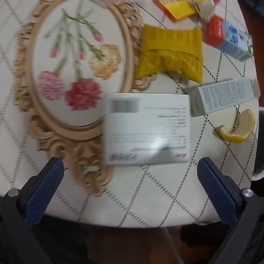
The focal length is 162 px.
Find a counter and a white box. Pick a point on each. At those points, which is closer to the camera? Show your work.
Counter: at (154, 198), depth: about 19.0 cm
White box: at (147, 128), depth: about 14.3 cm
Depths: 14.3 < 19.0
Closer: white box
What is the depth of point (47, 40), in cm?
20.2
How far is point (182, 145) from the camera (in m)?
0.144
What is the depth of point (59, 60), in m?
0.200
